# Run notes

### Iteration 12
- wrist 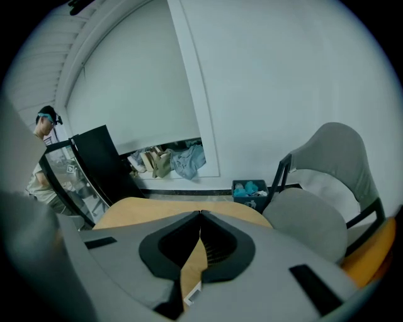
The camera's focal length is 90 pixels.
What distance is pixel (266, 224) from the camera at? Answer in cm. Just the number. 28.5
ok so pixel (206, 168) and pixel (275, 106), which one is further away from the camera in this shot pixel (206, 168)
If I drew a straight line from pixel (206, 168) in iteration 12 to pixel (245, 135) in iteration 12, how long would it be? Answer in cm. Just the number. 43.1

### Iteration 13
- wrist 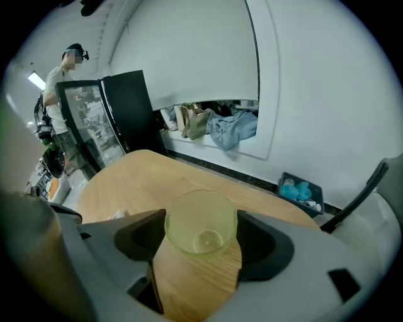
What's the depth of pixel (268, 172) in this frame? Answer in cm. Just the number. 59.5

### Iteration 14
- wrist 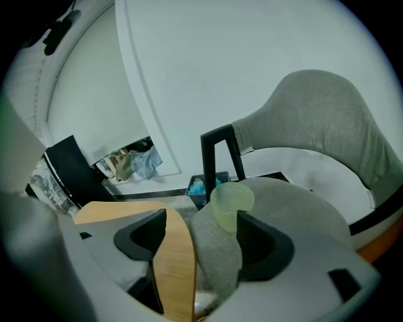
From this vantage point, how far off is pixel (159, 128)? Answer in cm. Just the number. 58.4
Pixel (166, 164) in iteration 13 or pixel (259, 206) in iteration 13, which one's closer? pixel (259, 206) in iteration 13
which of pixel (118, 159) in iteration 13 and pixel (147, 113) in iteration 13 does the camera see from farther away pixel (147, 113) in iteration 13
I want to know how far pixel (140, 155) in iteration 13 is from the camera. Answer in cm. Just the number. 46.7
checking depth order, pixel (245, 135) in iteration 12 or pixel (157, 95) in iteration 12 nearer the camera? pixel (245, 135) in iteration 12
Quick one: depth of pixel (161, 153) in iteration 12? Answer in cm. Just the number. 94.3
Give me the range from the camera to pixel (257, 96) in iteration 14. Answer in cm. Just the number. 44.5
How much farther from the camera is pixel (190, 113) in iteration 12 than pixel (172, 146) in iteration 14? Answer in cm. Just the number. 15.5
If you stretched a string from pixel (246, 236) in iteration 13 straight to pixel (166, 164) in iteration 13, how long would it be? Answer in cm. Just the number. 35.6
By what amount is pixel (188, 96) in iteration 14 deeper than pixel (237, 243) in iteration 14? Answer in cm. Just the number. 32.5
